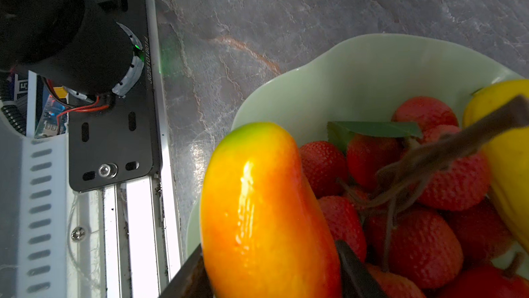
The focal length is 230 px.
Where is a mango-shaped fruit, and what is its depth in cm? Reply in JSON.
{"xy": [266, 240], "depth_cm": 6.8}
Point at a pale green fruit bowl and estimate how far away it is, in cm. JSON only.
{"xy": [376, 70], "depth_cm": 14.5}
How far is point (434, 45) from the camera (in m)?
0.132
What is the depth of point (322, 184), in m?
0.140
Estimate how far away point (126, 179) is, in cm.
18.2
